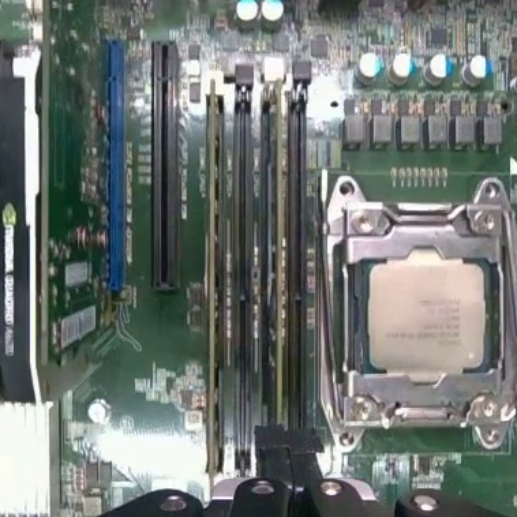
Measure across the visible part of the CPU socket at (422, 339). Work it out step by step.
True span ≈ 8.3 cm
Endpoints: (422, 203), (422, 426)
Apparent span = 426 − 203 = 223 px
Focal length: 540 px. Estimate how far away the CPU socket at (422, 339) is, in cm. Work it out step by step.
Distance from the camera = focal length × true span / apparent span = 540 × 8.3 / 223 = 20.1 cm
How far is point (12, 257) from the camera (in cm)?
13.2
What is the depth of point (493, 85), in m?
0.206
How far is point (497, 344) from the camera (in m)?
0.201
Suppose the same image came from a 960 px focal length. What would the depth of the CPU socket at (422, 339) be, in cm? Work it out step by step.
Distance from the camera = focal length × true span / apparent span = 960 × 8.3 / 223 = 35.7 cm
